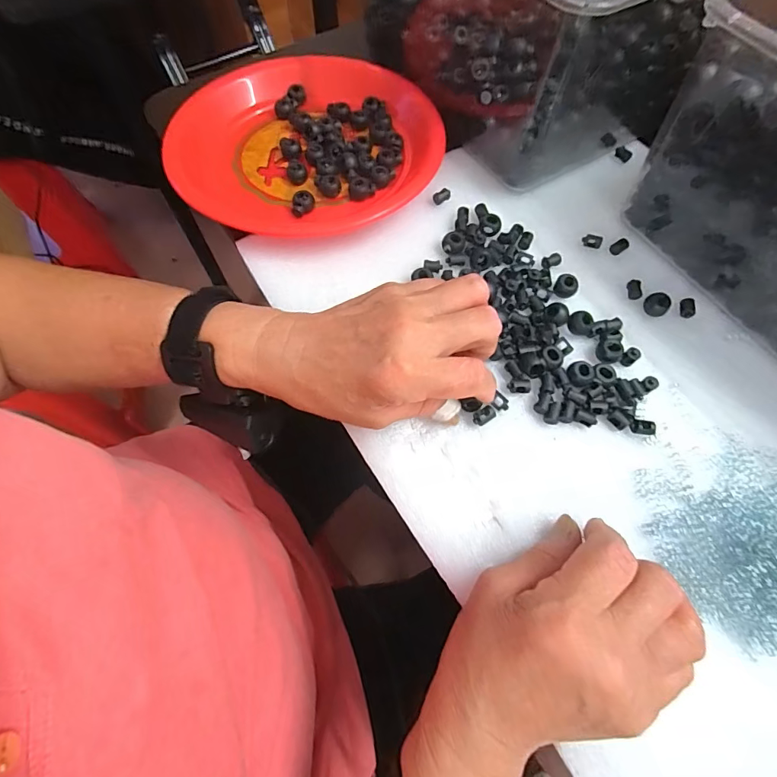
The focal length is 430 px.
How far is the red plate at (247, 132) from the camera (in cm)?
37.3
